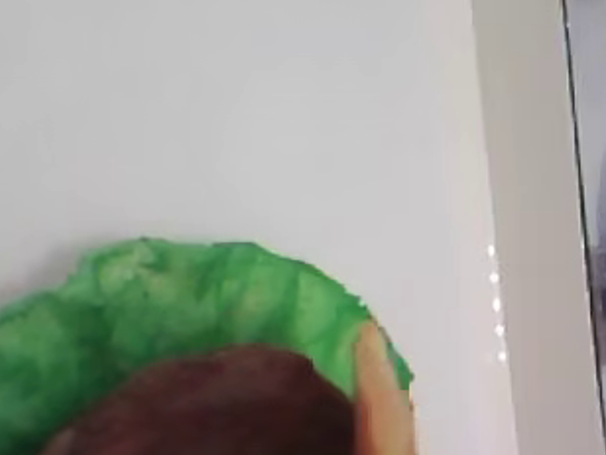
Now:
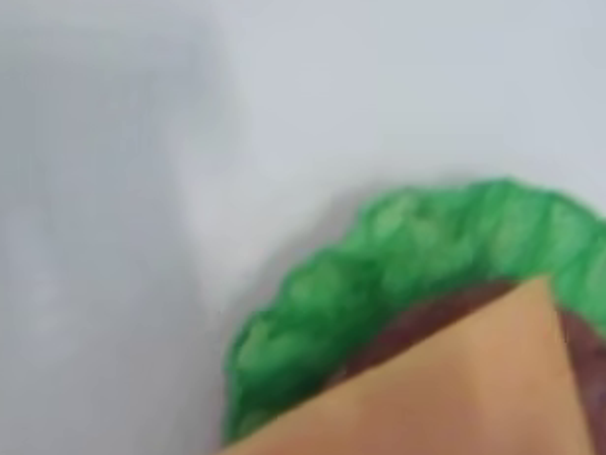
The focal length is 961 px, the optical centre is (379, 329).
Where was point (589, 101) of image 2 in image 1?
[333, 184]
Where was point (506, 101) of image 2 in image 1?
[250, 172]
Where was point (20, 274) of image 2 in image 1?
out of view
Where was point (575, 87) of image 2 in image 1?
[319, 168]
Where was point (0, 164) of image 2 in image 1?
out of view
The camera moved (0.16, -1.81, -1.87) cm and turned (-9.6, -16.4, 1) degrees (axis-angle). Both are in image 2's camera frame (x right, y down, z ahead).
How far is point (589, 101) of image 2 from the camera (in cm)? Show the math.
Match in image 1: (333, 184)
Lens distortion: small
Without the rotation = (333, 184) rotated by (9.6, 16.4, -1) degrees = (613, 4)
Parallax in y = 4 − 101 = -97 px
Pixels from centre = 4 − 329 = -325 px
Depth = (focal length × move down − pixels from centre × move ahead) / parallax = (961 × (-1.81) − (-325) × (-1.87)) / (-97) = (-1739.41 − 607.75) / (-97) = -2347.16 / (-97) = 24.2 cm
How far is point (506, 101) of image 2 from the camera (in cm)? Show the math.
Match in image 1: (250, 172)
Lens distortion: small
Without the rotation = (250, 172) rotated by (9.6, 16.4, -1) degrees = (524, -1)
Parallax in y = -1 − 101 = -102 px
Pixels from centre = -1 − 329 = -330 px
Depth = (focal length × move down − pixels from centre × move ahead) / parallax = (961 × (-1.81) − (-330) × (-1.87)) / (-102) = (-1739.41 − 617.1) / (-102) = -2356.51 / (-102) = 23.1 cm
